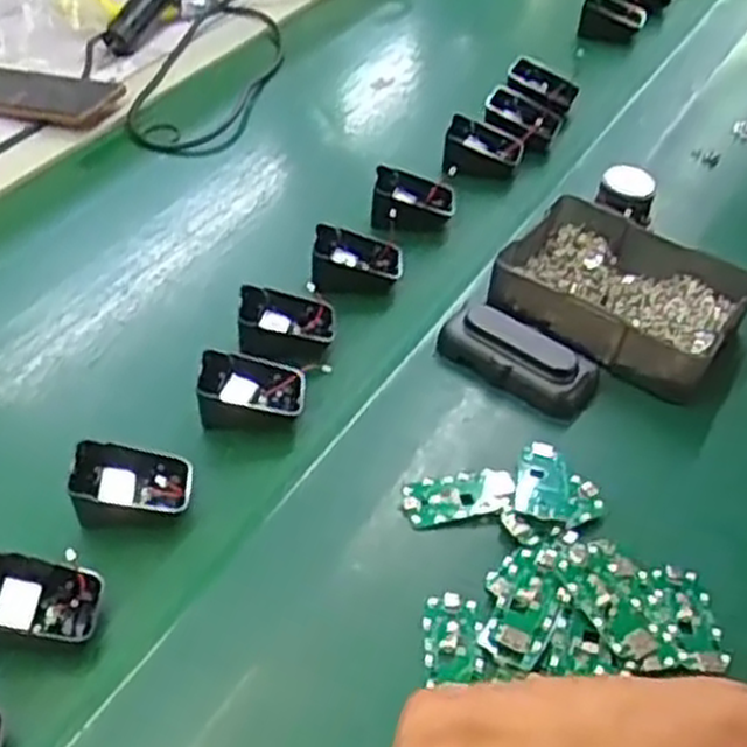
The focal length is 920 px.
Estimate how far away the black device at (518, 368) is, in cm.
61.4
